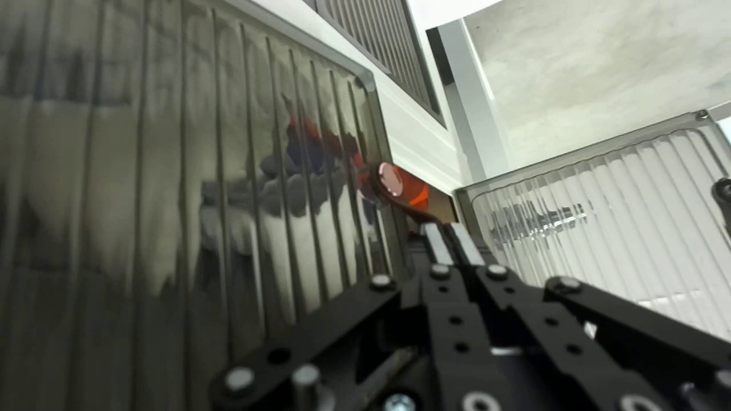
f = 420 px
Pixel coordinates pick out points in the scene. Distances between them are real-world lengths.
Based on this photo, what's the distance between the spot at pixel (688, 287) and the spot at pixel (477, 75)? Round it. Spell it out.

Fifty-six centimetres

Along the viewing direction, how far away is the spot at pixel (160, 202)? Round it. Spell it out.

Thirteen centimetres

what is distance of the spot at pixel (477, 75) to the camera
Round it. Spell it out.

Seventy-eight centimetres

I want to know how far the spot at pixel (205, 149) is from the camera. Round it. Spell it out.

Fifteen centimetres

